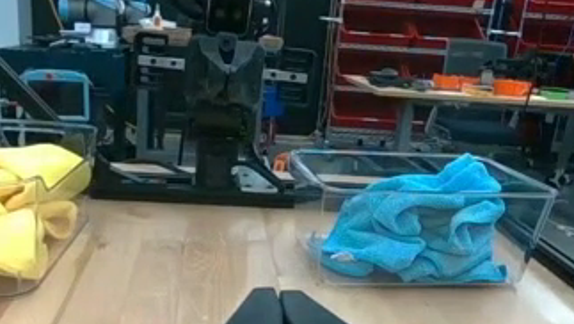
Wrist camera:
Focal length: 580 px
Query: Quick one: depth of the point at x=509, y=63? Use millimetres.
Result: Approx. 3433 mm.
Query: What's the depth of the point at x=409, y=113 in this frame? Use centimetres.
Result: Approx. 318 cm.
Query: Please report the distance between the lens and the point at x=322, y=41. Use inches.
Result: Approx. 161 in.
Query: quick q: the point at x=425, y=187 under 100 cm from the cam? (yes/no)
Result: Yes.
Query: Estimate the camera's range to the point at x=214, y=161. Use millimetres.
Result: Approx. 747 mm.
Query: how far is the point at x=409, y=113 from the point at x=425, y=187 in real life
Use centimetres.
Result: Approx. 265 cm.
